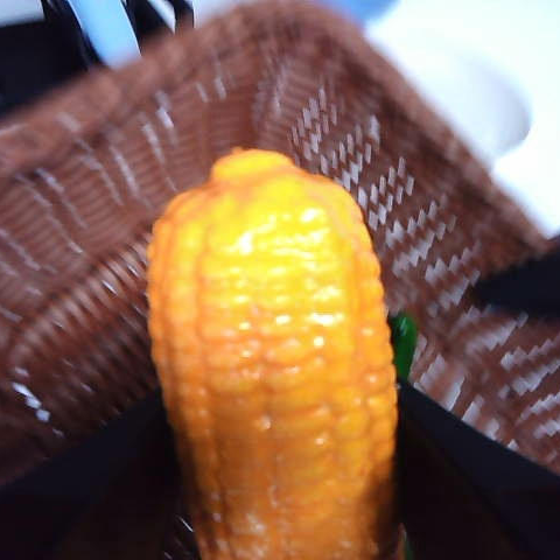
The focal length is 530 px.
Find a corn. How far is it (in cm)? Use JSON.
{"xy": [272, 352], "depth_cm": 8.8}
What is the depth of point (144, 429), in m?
0.098
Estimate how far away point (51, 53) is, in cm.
47.9
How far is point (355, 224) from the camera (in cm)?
10.0
